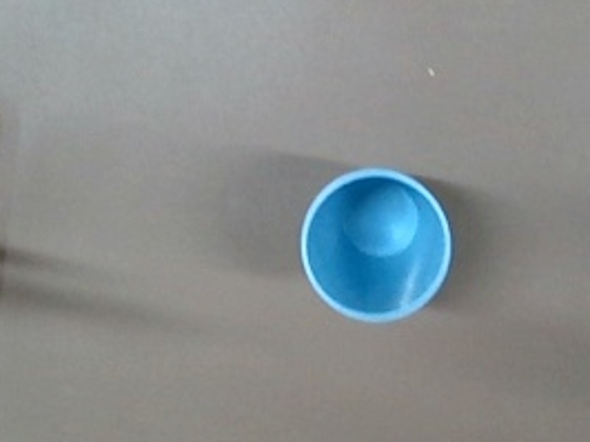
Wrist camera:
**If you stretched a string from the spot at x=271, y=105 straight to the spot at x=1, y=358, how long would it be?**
24.8 cm.

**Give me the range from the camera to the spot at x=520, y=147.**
53.6 cm.

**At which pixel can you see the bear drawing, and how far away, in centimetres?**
I can't see the bear drawing here.

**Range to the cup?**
55.4 cm.

